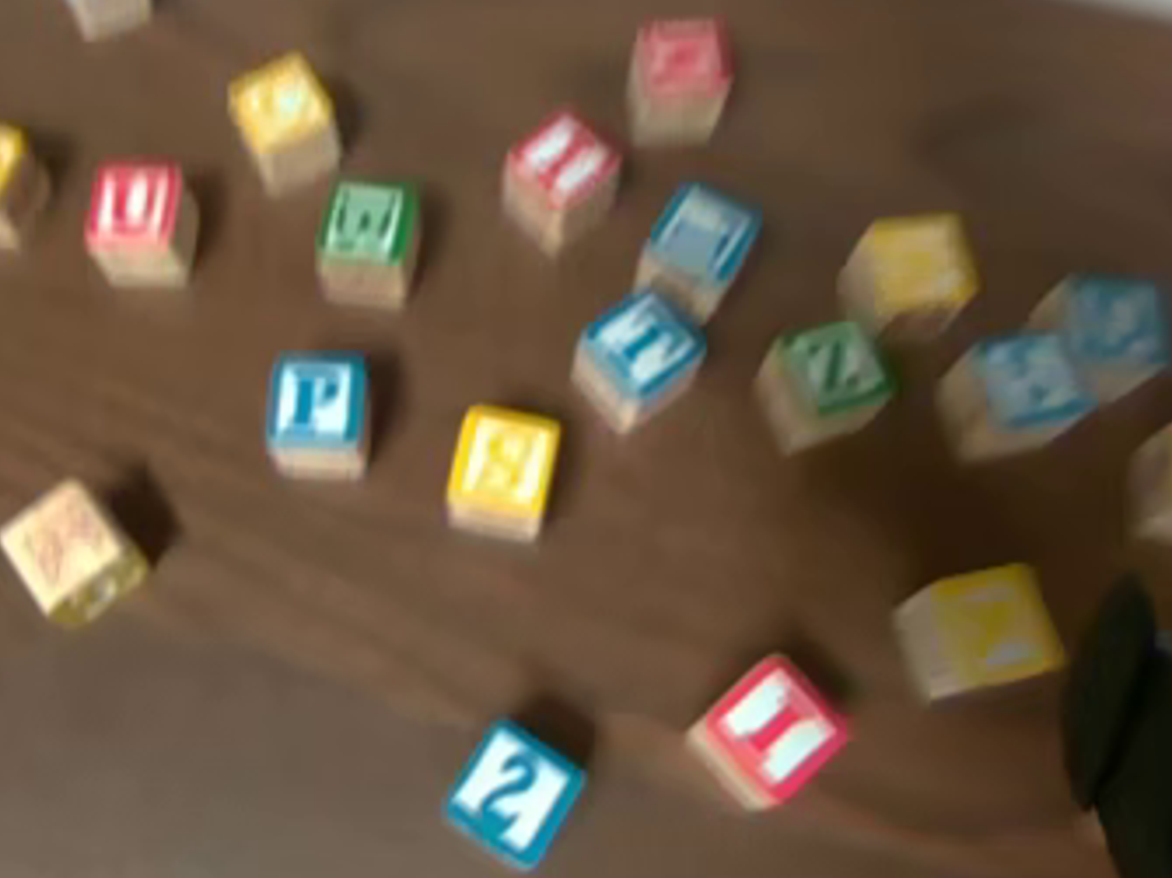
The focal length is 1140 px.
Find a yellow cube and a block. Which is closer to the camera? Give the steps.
Yellow cube: at (509, 442), depth ≈ 35.7 cm
Block: at (519, 788), depth ≈ 31.6 cm
Comparison: 31.6 < 35.7
Answer: block
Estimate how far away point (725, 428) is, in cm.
39.0
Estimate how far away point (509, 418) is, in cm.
36.0
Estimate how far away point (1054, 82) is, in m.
0.446
